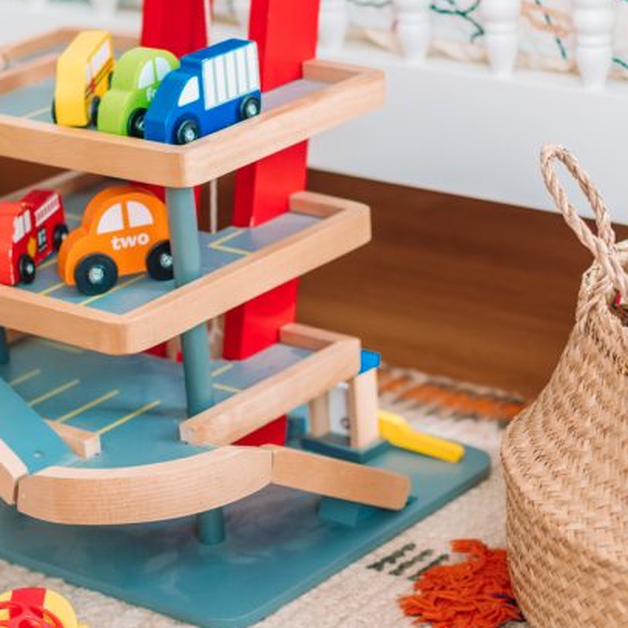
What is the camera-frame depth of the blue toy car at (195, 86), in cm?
125.7
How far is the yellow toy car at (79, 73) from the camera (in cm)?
129.4
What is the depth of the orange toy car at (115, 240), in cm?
130.7
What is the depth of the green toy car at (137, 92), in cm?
127.2
